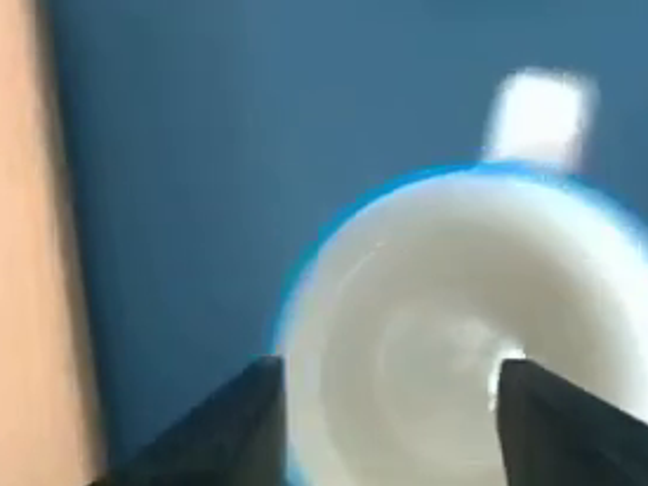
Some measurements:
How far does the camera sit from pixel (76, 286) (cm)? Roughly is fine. ~23 cm
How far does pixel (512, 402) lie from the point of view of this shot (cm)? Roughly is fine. ~10 cm
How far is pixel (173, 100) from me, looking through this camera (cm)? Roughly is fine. ~27 cm
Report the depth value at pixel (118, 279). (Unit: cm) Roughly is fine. ~26 cm
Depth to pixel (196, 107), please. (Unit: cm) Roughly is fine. ~27 cm
